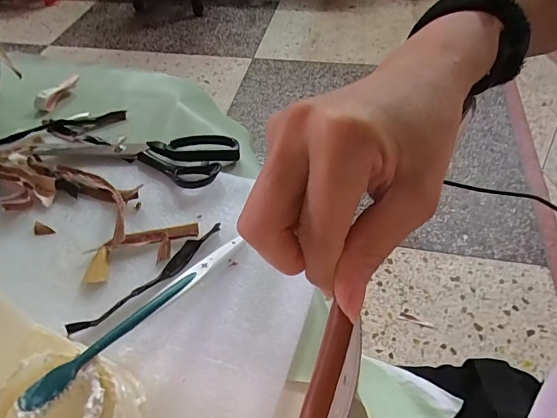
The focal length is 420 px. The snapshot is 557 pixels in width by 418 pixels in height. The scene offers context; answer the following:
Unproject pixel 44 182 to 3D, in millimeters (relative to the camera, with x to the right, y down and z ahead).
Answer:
(-223, -25, 395)

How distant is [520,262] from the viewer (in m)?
1.152

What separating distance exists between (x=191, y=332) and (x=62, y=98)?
0.383 m

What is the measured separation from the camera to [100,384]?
23.5 centimetres

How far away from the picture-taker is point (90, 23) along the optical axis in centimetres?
221.5

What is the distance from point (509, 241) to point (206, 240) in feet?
3.678

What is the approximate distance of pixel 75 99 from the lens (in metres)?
0.524

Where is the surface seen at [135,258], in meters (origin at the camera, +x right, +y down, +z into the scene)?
(-0.117, 0.040, 0.340)

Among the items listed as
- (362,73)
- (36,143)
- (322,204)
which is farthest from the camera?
(362,73)

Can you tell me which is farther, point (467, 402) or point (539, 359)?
point (539, 359)

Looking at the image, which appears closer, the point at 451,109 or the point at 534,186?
the point at 451,109

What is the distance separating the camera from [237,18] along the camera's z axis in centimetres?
220.4

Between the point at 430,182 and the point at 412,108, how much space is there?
3.0 centimetres

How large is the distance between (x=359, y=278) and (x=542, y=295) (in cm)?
113.2

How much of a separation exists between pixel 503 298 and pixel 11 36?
2622 mm

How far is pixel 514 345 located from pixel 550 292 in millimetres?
194

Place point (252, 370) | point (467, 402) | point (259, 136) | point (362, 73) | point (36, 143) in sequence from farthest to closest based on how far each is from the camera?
point (362, 73), point (259, 136), point (36, 143), point (467, 402), point (252, 370)

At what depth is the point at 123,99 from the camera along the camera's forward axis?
520 millimetres

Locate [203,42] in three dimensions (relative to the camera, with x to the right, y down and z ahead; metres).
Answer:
(-0.363, -0.805, 2.012)

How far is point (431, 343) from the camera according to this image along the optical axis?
1.017 meters

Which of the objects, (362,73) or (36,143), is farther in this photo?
(362,73)

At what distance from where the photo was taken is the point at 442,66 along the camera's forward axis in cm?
18.4

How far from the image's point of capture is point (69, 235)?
1.181 ft
